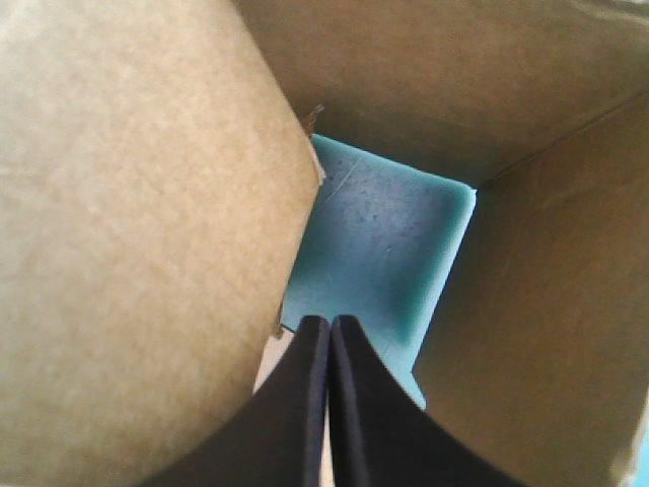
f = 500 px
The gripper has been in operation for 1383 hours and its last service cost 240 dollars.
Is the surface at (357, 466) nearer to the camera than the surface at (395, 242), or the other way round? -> surface at (357, 466)
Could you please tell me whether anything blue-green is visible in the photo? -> Yes, there is.
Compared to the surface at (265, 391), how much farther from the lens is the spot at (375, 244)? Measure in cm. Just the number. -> 18.9
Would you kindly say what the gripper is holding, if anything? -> The gripper does not appear to be holding anything.
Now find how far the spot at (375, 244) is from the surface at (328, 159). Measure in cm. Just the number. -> 5.3
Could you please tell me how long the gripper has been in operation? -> 1383 hours
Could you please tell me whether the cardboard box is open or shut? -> The cardboard box is open.
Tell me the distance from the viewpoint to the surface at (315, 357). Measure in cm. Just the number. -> 9.6
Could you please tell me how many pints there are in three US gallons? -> There are 24 US pints in three US gallons.
